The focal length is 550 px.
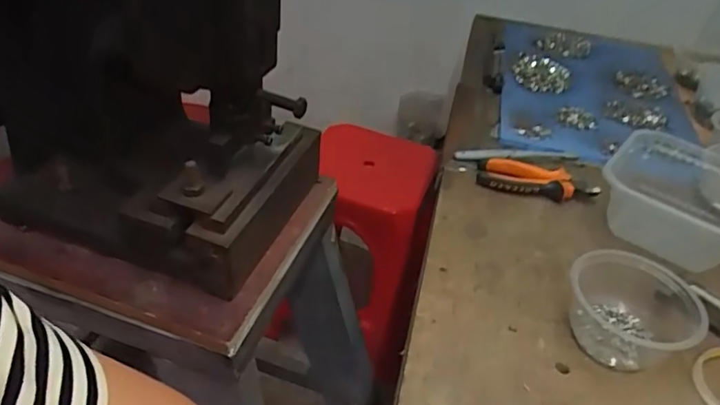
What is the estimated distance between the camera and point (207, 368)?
0.56 metres

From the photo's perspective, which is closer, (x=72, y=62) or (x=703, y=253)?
(x=72, y=62)

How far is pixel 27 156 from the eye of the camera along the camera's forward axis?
23.32 inches

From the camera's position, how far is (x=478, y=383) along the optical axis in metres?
0.47

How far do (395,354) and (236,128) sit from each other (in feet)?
2.50

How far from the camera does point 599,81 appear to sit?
95.1cm

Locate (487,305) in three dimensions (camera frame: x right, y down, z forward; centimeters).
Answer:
(12.6, 10.1, 54.1)

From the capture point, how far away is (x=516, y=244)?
0.61 meters

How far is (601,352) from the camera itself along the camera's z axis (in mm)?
501

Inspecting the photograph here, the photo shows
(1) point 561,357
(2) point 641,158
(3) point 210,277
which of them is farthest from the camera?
(2) point 641,158

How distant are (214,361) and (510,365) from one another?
0.28m

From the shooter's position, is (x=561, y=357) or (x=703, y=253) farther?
(x=703, y=253)

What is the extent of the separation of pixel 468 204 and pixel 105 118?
413mm

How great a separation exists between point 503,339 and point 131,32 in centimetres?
42.8

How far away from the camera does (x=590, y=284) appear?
1.720 ft

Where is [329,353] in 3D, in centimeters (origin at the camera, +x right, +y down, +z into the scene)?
(-5.5, 26.9, 97.9)

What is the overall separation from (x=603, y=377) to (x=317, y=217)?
36.6 cm

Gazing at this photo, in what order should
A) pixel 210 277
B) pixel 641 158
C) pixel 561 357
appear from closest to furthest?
pixel 561 357
pixel 210 277
pixel 641 158

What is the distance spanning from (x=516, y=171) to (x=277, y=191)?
0.31m

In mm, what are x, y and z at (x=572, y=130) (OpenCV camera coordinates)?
(321, -109, 831)

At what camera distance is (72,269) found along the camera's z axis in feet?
1.92

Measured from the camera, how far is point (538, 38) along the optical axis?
1.03 meters

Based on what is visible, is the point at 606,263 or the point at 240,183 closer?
the point at 606,263
